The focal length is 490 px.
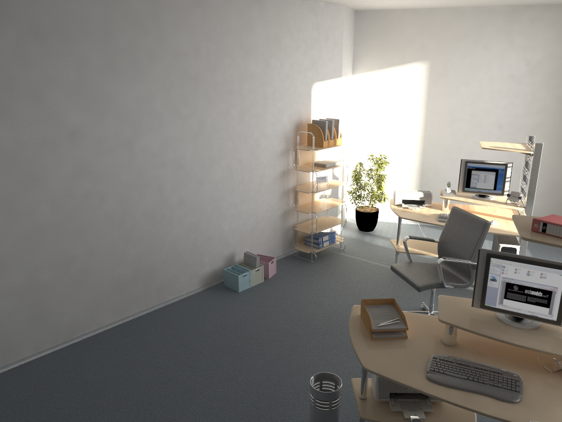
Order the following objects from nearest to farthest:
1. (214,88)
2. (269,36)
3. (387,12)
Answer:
1. (214,88)
2. (269,36)
3. (387,12)

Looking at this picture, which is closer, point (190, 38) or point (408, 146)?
point (190, 38)

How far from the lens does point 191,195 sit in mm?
4893

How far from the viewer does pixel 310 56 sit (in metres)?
5.73

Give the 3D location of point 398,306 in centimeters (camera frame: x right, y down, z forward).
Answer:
(76, 62, 314)

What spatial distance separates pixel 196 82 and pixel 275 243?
2.21m

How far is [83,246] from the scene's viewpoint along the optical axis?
418 centimetres

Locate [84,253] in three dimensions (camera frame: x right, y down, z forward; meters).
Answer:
(-1.70, 0.37, 4.19)

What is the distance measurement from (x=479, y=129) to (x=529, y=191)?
1.94 meters

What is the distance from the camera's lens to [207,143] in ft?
16.1

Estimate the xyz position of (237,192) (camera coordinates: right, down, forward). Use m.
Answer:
(-0.47, -0.21, 5.33)

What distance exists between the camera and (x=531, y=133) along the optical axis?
6.47 m

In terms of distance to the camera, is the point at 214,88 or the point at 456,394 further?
the point at 214,88

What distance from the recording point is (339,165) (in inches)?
233

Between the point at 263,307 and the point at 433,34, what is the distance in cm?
430

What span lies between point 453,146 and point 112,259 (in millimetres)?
4802

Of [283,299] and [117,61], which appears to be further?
[283,299]

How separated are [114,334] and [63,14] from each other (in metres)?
2.70

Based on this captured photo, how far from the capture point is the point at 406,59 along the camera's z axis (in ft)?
21.9

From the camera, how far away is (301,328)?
4472mm

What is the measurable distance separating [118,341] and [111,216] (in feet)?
3.62

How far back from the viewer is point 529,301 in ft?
9.04

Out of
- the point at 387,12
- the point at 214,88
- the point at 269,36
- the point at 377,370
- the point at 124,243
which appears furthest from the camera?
the point at 387,12
